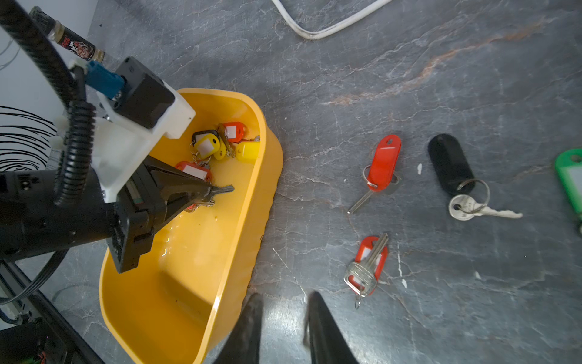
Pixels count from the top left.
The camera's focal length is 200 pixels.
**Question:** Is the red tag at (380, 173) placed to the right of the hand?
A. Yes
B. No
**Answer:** A

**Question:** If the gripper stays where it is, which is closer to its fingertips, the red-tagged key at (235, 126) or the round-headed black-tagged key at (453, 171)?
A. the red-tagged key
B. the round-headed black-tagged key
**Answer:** B

